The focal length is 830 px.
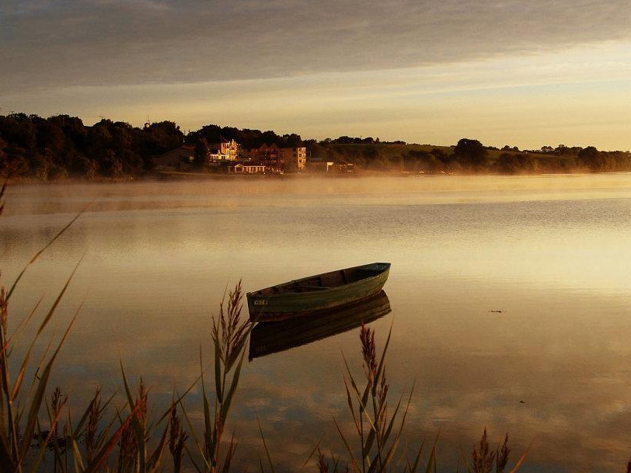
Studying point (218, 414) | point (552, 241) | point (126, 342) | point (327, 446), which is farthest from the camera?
point (552, 241)

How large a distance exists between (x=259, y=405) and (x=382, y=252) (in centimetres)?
2434

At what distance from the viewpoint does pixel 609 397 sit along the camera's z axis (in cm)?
1225

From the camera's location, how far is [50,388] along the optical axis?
43.7 feet

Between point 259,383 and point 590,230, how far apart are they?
35514mm

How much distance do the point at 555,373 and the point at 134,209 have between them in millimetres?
59314

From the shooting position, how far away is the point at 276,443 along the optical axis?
10.4 m

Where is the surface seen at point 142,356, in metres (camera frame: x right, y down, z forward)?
(-3.23, 2.26, 15.80)

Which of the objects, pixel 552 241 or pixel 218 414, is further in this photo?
pixel 552 241

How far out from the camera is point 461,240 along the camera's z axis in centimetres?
4057

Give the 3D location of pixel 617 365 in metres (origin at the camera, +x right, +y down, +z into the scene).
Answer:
(5.39, 2.30, 14.25)

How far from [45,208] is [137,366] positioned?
5915 cm

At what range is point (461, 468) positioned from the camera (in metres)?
9.00

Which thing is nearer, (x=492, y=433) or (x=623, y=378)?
(x=492, y=433)

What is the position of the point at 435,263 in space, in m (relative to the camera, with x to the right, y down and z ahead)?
(4.62, 1.05, 31.46)

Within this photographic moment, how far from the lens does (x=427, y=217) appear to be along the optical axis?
58111mm

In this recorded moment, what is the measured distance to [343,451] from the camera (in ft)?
31.6

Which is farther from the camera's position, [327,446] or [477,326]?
[477,326]

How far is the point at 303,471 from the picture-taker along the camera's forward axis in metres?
9.24

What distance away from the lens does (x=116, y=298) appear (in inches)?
939

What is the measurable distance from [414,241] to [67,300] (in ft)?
70.5

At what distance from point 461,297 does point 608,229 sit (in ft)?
86.1

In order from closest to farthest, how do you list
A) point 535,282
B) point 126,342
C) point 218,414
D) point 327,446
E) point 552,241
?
point 218,414, point 327,446, point 126,342, point 535,282, point 552,241
